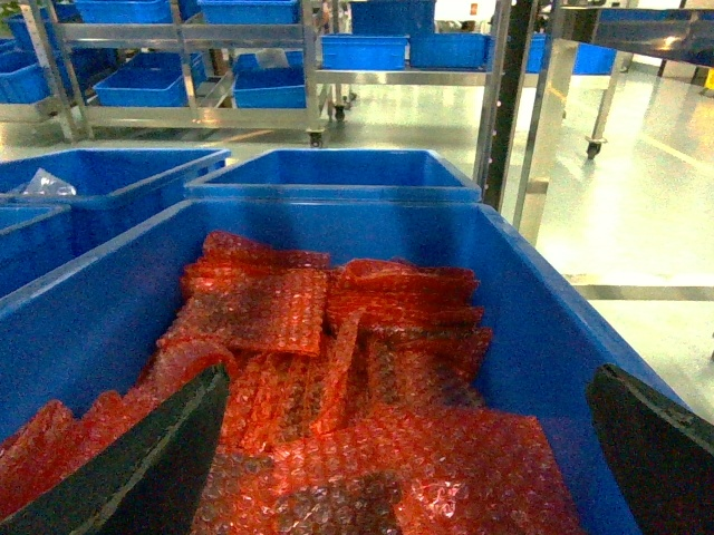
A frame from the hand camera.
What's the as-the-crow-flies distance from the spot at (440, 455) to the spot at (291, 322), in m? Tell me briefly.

Between the spot at (440, 455) and the spot at (291, 322), the distance is 0.183 metres.

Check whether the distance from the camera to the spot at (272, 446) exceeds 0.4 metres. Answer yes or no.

No.

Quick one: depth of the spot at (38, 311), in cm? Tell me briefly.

Relative to the camera, the spot at (38, 311) sits at a depth of 27.3 centimetres.

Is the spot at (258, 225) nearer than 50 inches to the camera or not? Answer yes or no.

Yes.

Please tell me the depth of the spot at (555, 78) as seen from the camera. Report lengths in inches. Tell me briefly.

Relative to the camera, the spot at (555, 78) sits at a depth of 26.7 inches.

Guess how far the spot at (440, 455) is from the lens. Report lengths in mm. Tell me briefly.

Relative to the camera, the spot at (440, 455) sits at a depth of 240 millimetres.

